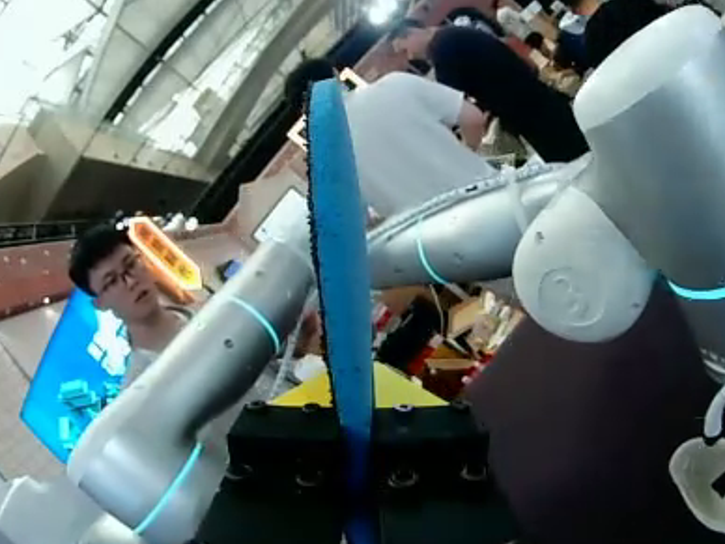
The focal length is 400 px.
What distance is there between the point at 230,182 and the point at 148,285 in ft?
21.451

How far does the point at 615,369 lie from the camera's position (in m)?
0.539

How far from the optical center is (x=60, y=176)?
153.93 inches

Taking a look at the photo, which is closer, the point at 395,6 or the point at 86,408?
the point at 86,408

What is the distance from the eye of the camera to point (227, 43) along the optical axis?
18.139 ft

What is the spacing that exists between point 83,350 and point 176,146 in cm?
589.9

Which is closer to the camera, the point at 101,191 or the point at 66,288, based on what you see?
the point at 66,288

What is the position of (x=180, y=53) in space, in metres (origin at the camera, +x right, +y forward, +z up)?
(-2.819, 4.862, 3.256)

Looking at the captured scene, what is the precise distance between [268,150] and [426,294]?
5.279 meters

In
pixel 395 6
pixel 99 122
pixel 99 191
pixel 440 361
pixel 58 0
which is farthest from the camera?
pixel 395 6

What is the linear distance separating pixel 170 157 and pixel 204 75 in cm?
152.9

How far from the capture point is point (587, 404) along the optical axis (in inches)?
21.57

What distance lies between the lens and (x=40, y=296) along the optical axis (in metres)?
2.608

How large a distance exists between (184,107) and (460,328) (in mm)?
5780

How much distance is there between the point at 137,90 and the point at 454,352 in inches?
219.23

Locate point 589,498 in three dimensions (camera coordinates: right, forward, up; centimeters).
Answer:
(31.1, 41.7, -32.8)

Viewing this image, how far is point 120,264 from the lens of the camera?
0.796 metres

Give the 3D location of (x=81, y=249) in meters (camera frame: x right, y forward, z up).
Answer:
(-0.665, 0.761, 0.031)

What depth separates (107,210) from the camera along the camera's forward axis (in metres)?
5.182

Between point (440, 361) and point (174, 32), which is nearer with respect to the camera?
point (440, 361)

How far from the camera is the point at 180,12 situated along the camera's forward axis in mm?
4371

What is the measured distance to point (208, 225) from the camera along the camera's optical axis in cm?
696.2

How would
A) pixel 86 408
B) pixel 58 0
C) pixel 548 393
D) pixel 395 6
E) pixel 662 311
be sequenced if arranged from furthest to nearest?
pixel 395 6 → pixel 58 0 → pixel 86 408 → pixel 548 393 → pixel 662 311
